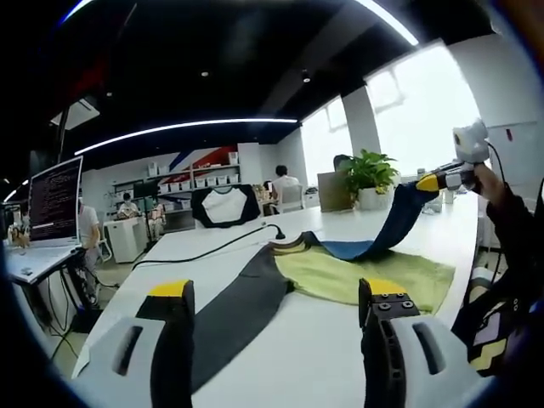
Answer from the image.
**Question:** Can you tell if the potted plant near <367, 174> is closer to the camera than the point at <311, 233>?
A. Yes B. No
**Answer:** B

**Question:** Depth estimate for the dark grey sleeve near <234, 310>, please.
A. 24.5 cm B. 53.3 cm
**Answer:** A

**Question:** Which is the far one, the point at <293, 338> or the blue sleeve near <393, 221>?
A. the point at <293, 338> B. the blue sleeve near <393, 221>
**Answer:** B

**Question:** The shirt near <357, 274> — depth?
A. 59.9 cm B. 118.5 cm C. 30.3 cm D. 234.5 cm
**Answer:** C

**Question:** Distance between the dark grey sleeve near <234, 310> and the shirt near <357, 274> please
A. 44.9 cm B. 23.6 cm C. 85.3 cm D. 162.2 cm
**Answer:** B

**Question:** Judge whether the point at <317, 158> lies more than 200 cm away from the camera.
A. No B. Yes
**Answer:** B

